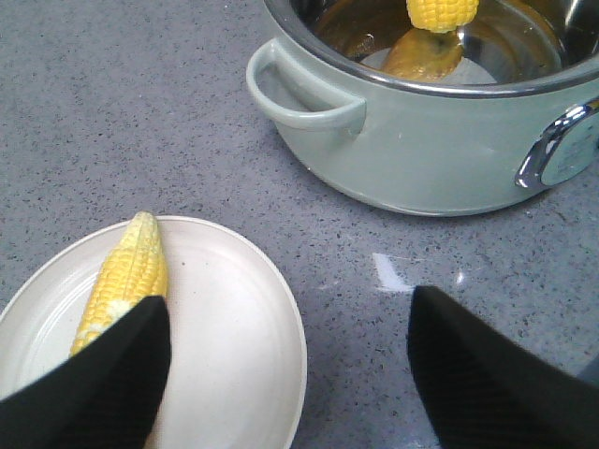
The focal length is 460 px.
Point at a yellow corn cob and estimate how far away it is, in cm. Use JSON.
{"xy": [437, 16], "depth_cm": 33.4}
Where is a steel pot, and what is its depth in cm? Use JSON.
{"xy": [466, 147], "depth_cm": 24.9}
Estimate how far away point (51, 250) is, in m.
0.34
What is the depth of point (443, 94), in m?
0.22
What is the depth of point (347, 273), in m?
0.31
